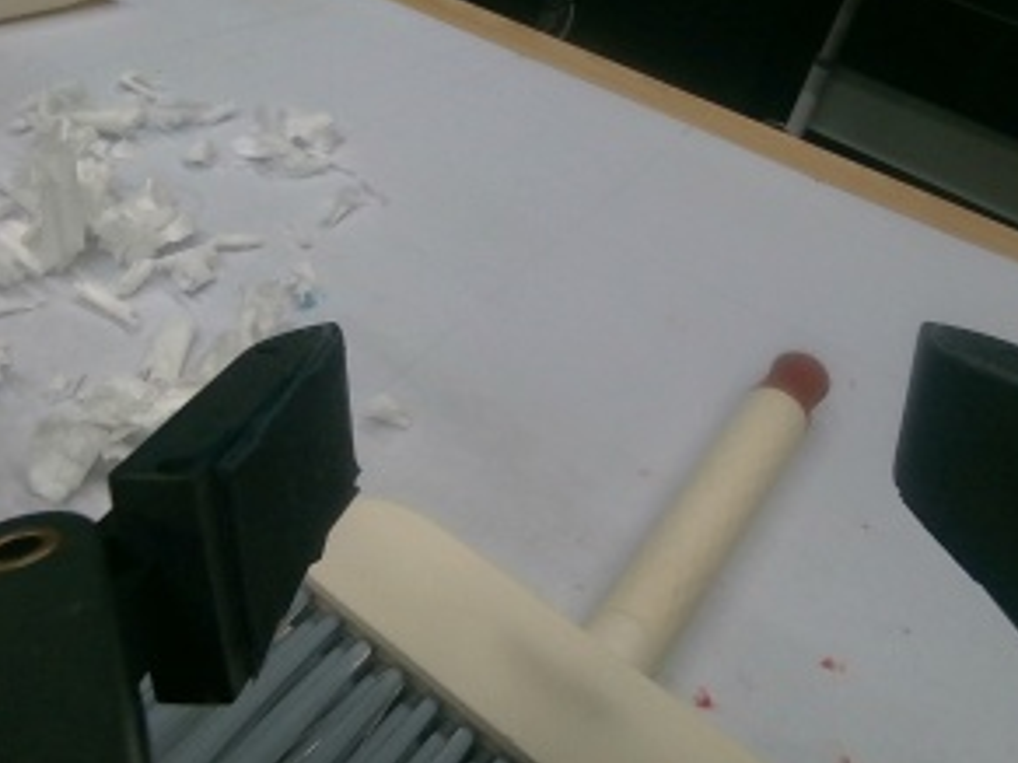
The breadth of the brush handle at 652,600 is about 0.021 m.
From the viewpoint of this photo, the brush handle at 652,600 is 0.200 m away.
